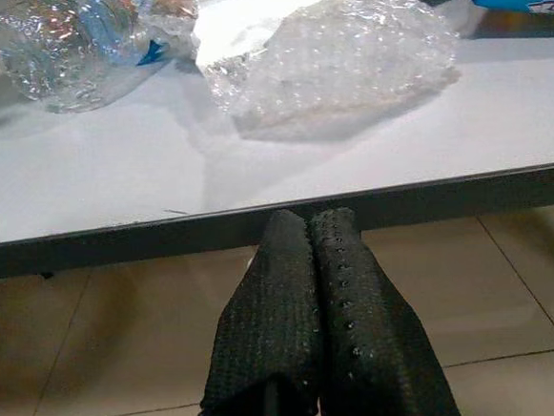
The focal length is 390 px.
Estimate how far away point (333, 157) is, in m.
0.15
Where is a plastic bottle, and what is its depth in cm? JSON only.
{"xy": [72, 46], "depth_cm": 20.1}
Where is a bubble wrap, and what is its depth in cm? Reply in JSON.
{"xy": [367, 50], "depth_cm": 15.3}
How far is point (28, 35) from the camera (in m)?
0.19
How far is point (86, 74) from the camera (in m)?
0.21
